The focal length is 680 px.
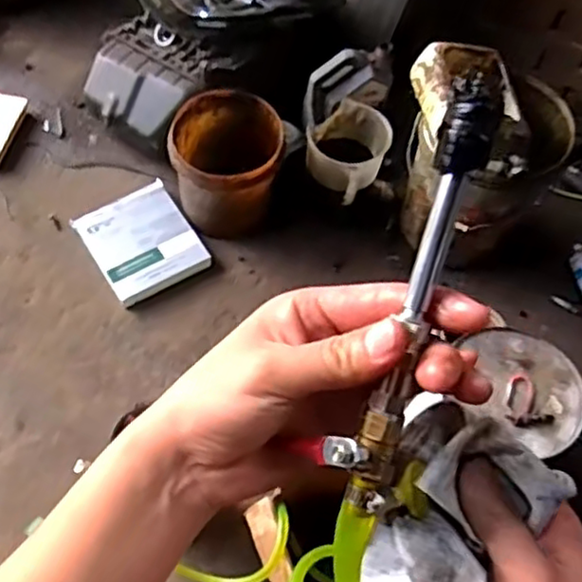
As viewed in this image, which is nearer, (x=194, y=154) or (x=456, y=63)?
(x=456, y=63)

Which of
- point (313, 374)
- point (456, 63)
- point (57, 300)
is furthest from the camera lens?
point (57, 300)

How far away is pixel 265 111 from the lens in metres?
1.669

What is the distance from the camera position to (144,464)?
0.940 ft

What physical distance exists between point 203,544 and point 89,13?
148.5 centimetres

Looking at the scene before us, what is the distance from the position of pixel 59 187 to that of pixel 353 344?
1.676 metres

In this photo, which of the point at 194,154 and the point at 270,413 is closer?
the point at 270,413

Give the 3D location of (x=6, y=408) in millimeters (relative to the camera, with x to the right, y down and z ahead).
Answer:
(-666, 272, 1511)

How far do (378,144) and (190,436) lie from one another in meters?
1.460

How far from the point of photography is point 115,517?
28.6cm

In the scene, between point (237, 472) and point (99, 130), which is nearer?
point (237, 472)

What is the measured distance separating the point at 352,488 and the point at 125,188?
1.618 metres

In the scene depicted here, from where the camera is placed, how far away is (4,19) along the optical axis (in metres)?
1.990

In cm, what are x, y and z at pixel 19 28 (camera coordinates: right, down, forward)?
(-79.2, -75.7, 199.9)

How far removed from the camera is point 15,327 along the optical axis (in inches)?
62.15

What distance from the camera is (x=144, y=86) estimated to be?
69.29 inches

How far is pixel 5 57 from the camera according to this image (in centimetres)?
202.1

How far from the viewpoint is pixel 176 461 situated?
0.939 ft

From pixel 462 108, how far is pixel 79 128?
71.46 inches

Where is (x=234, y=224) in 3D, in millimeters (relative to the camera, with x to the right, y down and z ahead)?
(-141, -159, 1688)

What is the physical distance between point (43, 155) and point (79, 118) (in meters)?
0.157

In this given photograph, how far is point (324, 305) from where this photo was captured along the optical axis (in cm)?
29.4

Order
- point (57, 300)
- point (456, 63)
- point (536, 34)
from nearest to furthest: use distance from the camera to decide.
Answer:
1. point (456, 63)
2. point (57, 300)
3. point (536, 34)
